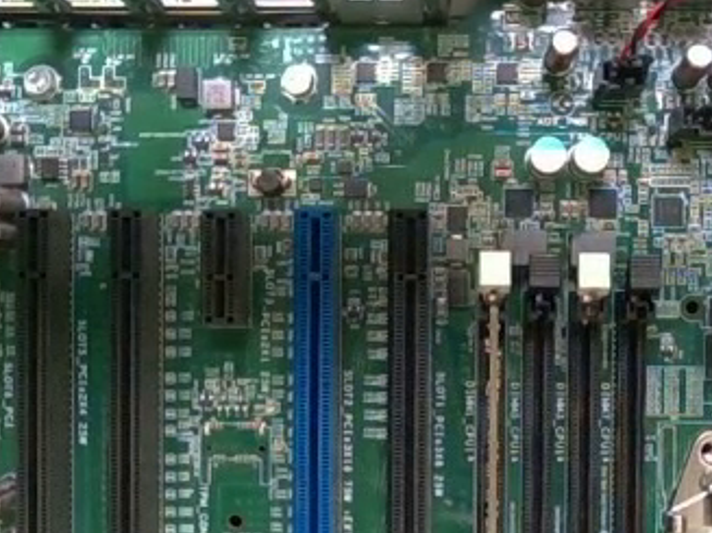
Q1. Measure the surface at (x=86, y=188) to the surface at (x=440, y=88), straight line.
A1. About 8.4cm apart.

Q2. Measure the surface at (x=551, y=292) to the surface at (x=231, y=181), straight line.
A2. About 7.7cm apart.

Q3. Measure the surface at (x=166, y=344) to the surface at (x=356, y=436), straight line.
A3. About 4.8cm apart.

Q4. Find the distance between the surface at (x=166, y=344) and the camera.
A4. The surface at (x=166, y=344) sits about 20.1cm away.

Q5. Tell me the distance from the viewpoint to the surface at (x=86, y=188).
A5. It's about 20.5cm away.

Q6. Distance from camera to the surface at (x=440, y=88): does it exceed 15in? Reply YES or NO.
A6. NO.

